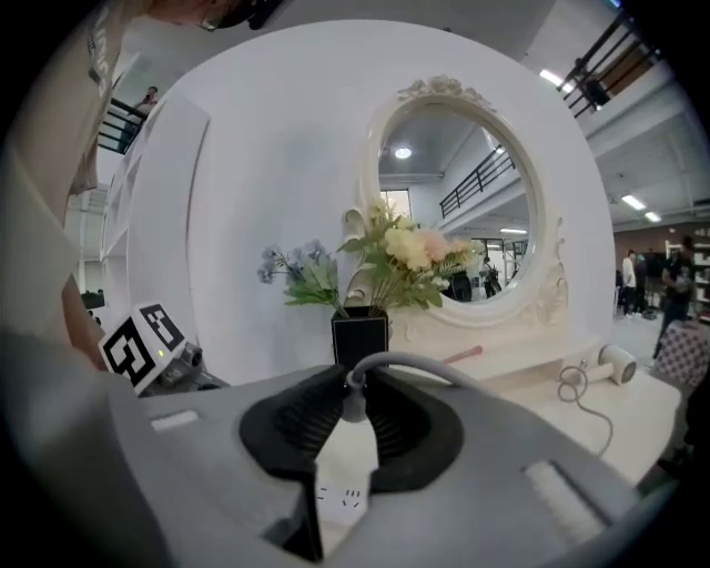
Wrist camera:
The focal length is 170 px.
Okay, how far behind the surface at [202, 325] does the surface at [482, 176] sit, in m? Answer in JSON.
=> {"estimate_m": 2.515}
How far from the camera would you say the surface at [201, 294] is, in m? Answer in JSON.
=> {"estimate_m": 0.511}
Give the depth of the surface at [227, 245] relative to the camera. (in m) Answer in JSON.
=> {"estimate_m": 0.475}
Distance of the surface at [203, 317] from the lens, in m? Answer in JSON.
=> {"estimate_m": 0.518}
The surface at [272, 159] — depth, in m? Answer in JSON.
=> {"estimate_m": 0.431}
